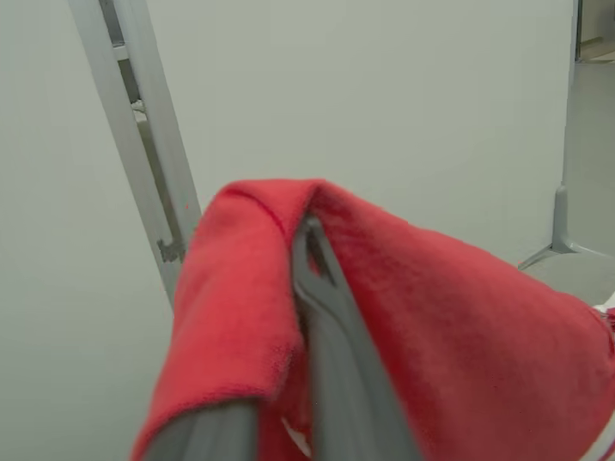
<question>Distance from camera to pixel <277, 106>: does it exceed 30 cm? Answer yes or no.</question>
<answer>Yes.</answer>
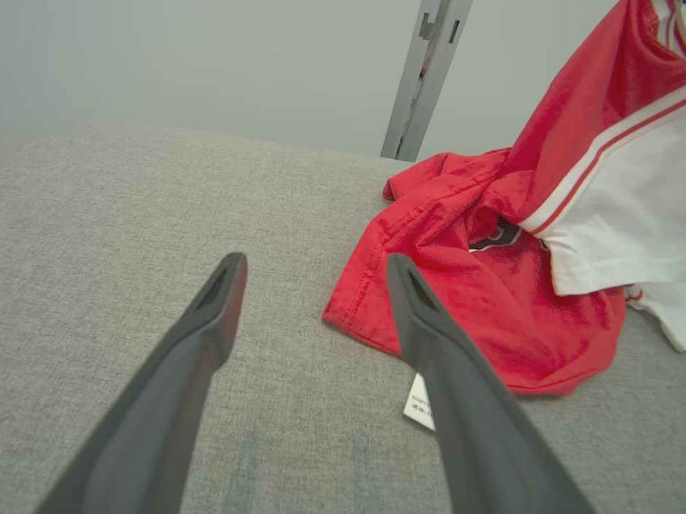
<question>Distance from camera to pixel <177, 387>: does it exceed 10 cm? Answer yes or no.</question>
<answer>No.</answer>
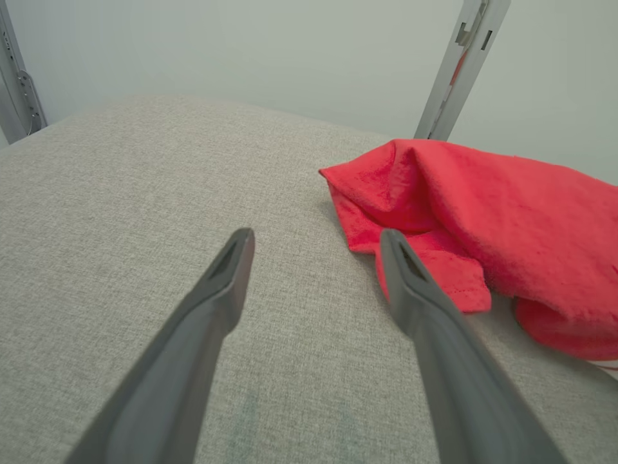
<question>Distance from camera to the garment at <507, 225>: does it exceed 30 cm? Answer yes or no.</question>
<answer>No.</answer>
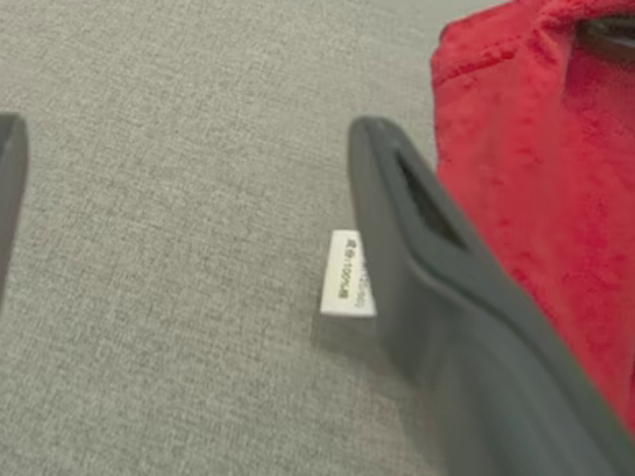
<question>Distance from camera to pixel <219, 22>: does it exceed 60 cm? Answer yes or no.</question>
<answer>No.</answer>
